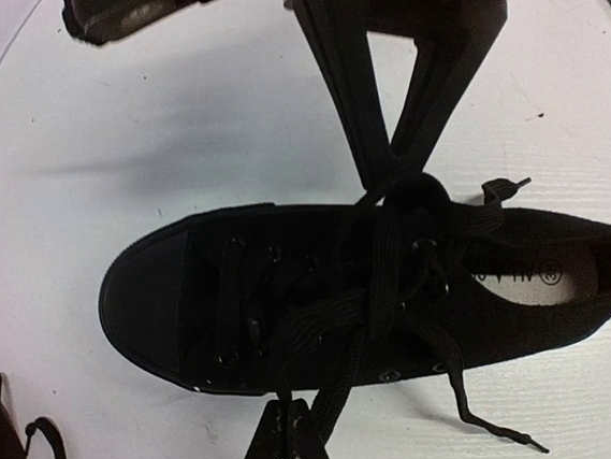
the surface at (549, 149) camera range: 18.8 centimetres
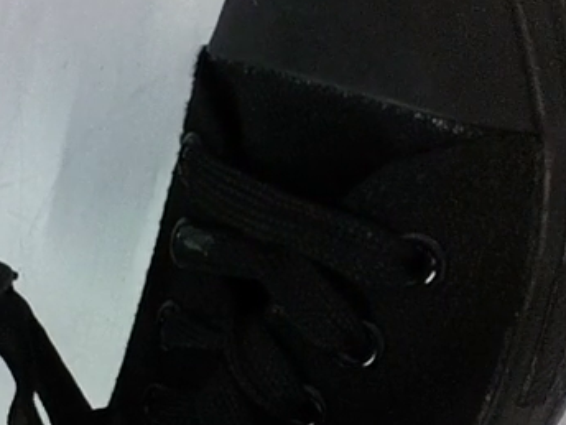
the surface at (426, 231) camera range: 7.8 centimetres
